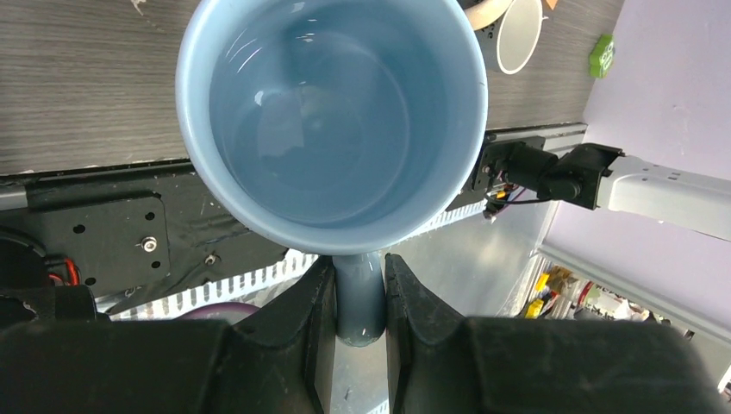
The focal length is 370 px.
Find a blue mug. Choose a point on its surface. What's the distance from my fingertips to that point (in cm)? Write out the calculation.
Where the fingertips would meet: pixel (359, 254), depth ≈ 14.9 cm
Blue mug: pixel (331, 88), depth ≈ 13.4 cm
Forward = object depth − fingertip depth = 13.4 − 14.9 = -1.5 cm
Right of the fingertips ≈ -1.0 cm
Down from the fingertips ≈ -6.1 cm
Straight-line distance = √(forward² + right² + down²) = √((-1.5)² + (-1.0)² + (-6.1)²) = 6.4 cm
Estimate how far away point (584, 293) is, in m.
0.981
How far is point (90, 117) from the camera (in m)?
0.220
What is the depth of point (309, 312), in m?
0.084
